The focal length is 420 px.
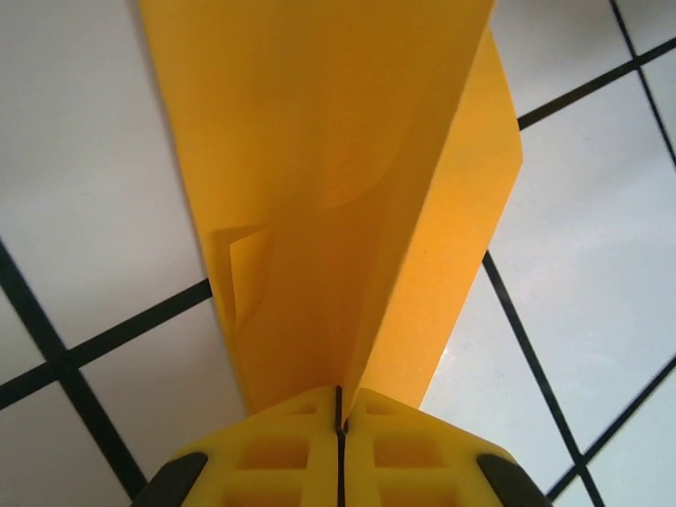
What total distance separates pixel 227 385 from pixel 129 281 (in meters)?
0.030

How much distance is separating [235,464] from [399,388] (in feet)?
0.174

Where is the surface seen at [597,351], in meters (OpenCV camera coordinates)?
(0.084, 0.031, 0.133)

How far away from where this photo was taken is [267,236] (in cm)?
9.1

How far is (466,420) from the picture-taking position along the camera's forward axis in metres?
0.112

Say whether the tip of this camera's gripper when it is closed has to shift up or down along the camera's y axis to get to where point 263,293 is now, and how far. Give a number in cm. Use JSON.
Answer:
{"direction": "up", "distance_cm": 2.6}

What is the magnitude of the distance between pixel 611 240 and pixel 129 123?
5.79 inches

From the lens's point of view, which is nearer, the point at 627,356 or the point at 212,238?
the point at 212,238

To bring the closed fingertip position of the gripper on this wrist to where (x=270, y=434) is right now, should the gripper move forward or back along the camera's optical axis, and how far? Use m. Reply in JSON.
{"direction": "back", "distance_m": 0.022}

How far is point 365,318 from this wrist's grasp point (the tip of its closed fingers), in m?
0.021

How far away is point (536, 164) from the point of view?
0.129 meters

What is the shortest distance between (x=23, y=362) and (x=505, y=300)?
11.5 centimetres

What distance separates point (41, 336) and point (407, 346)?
79 millimetres

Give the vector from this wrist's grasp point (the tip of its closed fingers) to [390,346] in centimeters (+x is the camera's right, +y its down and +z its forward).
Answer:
(1.2, -1.1, 1.1)

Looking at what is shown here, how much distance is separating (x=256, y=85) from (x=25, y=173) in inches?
1.90

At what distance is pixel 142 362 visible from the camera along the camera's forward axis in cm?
8.3

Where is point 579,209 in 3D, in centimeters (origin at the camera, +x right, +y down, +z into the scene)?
(7.9, -1.5, 13.4)

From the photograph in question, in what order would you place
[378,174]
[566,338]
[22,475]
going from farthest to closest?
[566,338], [378,174], [22,475]

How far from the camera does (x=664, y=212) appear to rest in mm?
151

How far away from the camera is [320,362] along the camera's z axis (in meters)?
0.094

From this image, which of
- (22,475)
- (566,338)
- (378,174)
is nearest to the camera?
(22,475)

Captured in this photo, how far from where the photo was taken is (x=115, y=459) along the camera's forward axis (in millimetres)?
80

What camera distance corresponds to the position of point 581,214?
0.134 meters

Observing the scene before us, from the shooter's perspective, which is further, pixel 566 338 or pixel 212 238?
pixel 566 338

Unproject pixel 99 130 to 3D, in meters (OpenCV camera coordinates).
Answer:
(-0.048, -0.025, 0.083)

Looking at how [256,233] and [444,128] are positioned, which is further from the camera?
[444,128]

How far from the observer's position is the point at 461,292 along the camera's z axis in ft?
0.374
